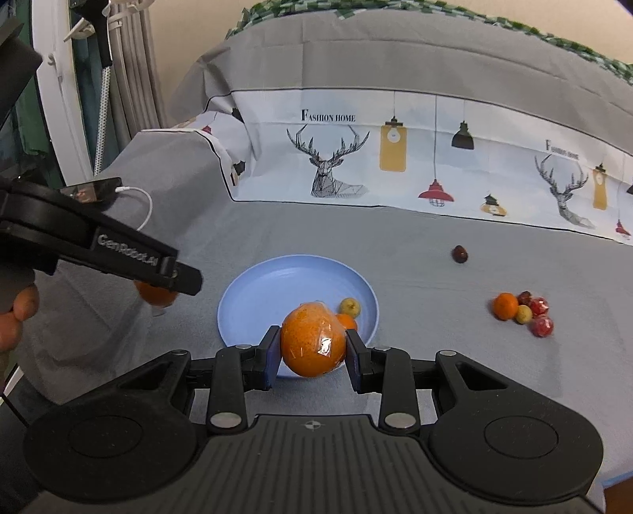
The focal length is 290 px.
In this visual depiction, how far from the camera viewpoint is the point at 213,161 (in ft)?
1.763

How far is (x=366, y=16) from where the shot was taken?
0.504 meters

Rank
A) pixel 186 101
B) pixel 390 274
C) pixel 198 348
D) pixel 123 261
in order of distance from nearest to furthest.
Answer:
pixel 123 261 < pixel 198 348 < pixel 390 274 < pixel 186 101

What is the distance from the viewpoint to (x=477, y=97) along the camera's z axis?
0.522 meters

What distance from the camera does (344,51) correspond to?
1.811 ft

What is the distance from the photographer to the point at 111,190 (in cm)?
33.1

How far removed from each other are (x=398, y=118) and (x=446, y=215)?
0.817ft

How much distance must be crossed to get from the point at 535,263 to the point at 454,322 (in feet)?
0.772

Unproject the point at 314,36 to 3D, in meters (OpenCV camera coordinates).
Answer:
(-0.001, -0.544, 0.550)

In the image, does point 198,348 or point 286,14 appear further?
point 286,14

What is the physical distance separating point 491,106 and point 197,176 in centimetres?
65.4

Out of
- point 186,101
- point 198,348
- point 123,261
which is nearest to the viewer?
point 123,261

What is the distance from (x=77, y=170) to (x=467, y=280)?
1269mm

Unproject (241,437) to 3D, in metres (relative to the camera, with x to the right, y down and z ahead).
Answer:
(-0.015, 0.035, 0.052)

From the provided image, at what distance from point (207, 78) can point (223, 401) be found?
2.752 ft

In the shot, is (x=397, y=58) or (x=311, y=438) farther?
(x=397, y=58)

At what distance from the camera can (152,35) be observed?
0.723 metres

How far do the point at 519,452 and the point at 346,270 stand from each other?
369mm

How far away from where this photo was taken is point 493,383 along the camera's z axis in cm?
6.9

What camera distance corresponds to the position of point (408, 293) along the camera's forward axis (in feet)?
1.310

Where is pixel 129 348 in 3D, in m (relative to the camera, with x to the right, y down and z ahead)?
(-0.248, 0.112, 0.330)

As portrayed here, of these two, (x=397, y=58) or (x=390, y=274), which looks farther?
(x=397, y=58)

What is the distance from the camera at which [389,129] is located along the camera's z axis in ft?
2.000
